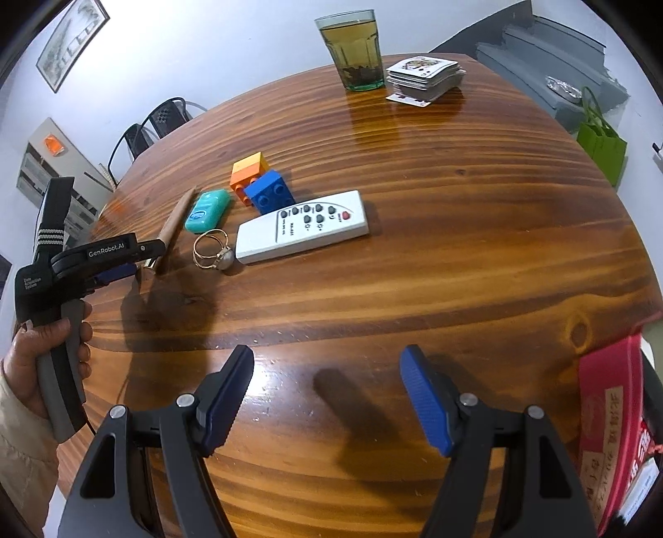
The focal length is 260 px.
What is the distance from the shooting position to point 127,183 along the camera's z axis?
47.7cm

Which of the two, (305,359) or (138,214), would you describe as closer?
(305,359)

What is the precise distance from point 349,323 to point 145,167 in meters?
0.639

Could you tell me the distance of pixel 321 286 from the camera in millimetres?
172

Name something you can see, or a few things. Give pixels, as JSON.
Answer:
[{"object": "red box", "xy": [609, 426]}]

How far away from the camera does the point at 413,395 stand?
0.320 feet

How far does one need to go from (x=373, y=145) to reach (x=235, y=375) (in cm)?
23.7

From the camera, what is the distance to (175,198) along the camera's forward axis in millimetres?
304

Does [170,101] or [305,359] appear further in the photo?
[170,101]

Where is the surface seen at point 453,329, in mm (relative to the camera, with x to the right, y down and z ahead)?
(74, 27, 134)

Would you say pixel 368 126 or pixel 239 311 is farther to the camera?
pixel 368 126

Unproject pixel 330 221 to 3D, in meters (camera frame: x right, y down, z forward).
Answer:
(0.003, -0.044, 0.177)

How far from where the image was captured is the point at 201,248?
230 mm

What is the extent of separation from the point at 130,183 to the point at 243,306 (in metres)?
0.579

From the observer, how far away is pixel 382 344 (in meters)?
0.143

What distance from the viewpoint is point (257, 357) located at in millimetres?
161

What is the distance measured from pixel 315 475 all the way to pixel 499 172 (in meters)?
0.270

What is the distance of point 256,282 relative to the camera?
0.190m
